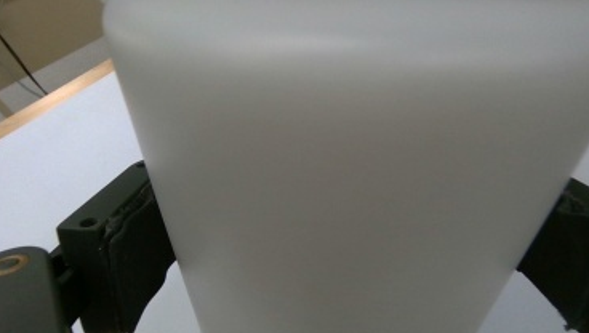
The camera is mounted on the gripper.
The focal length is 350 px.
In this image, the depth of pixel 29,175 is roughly 28.5 cm.
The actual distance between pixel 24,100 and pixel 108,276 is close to 170.4 cm.
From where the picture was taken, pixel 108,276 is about 7.0 cm away.
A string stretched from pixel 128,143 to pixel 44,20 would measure 140.7 cm.
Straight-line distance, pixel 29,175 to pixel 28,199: 3.1 cm.
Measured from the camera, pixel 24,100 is 138.7 cm away.
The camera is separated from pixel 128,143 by 28.9 cm.
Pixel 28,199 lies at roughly 26.4 cm from the camera.
